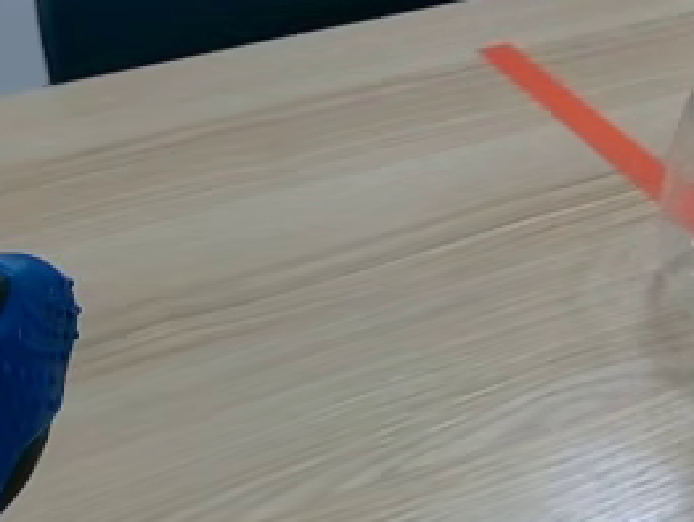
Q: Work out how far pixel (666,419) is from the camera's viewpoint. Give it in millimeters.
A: 318 mm
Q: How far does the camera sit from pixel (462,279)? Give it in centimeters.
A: 38.3 cm
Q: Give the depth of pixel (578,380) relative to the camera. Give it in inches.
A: 13.2 in
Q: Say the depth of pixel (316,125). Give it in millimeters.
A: 488 mm
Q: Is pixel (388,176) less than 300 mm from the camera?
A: no
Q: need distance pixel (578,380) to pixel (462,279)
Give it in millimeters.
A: 66 mm
